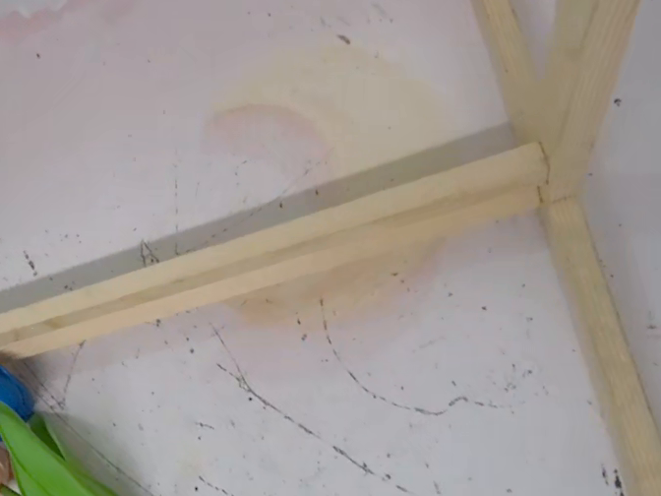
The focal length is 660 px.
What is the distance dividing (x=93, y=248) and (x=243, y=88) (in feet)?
0.407

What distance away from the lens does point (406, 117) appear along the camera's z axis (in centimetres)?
36.2

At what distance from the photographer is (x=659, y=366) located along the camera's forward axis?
0.300 m

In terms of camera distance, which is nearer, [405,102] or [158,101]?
[405,102]

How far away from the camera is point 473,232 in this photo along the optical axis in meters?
0.334

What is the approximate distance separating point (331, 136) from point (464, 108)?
67mm

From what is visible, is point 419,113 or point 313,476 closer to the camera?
point 313,476

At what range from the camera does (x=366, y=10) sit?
38.9 centimetres

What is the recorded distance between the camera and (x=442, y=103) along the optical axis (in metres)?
0.360

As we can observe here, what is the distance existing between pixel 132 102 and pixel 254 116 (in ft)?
0.275

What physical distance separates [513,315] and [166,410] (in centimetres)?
17.5

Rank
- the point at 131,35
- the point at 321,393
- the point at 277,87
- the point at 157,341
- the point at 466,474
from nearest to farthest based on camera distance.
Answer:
1. the point at 466,474
2. the point at 321,393
3. the point at 157,341
4. the point at 277,87
5. the point at 131,35

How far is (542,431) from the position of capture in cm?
29.9

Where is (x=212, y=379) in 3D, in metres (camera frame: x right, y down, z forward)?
(-0.063, 0.064, 0.336)

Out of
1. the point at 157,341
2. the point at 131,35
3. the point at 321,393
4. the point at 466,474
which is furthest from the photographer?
the point at 131,35

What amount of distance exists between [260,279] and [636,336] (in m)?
0.162

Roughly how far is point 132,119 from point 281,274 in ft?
0.495

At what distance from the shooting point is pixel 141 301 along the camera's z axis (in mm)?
317

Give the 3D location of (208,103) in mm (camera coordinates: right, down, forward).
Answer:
(-75, -79, 392)

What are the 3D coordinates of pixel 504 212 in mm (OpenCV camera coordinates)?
(73, -13, 319)

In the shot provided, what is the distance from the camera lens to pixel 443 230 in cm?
31.8

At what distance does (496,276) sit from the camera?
0.325 meters

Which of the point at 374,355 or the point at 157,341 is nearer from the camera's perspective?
the point at 374,355
